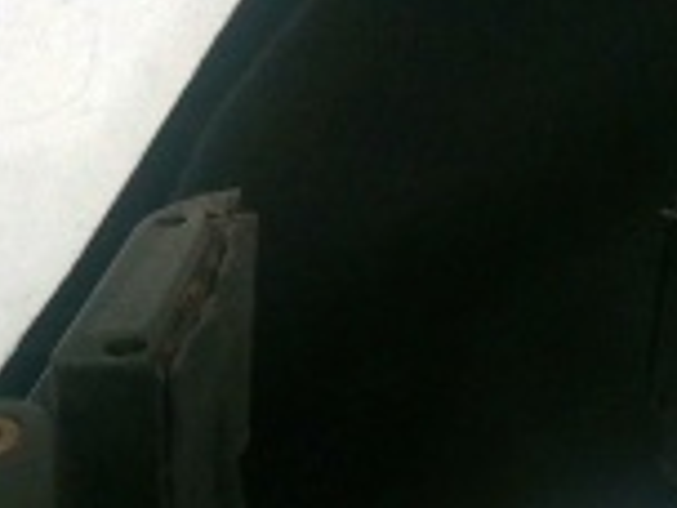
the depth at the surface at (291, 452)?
11.3 cm
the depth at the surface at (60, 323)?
13.9 cm
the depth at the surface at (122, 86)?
16.2 cm
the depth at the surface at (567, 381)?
12.4 cm
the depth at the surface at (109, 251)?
14.4 cm
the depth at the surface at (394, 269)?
13.3 cm
